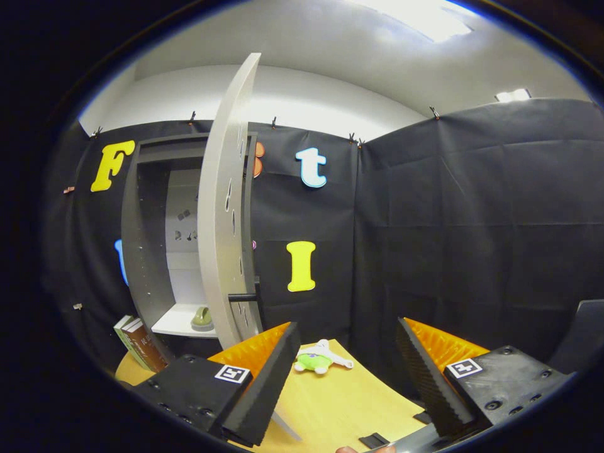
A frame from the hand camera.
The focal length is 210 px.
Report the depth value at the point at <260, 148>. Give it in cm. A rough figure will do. 122
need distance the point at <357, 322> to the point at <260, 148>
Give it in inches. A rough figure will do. 59
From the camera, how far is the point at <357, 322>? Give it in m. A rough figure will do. 1.29
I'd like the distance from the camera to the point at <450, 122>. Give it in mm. 712
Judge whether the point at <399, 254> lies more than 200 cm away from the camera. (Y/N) N.
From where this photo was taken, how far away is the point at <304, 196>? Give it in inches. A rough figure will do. 51
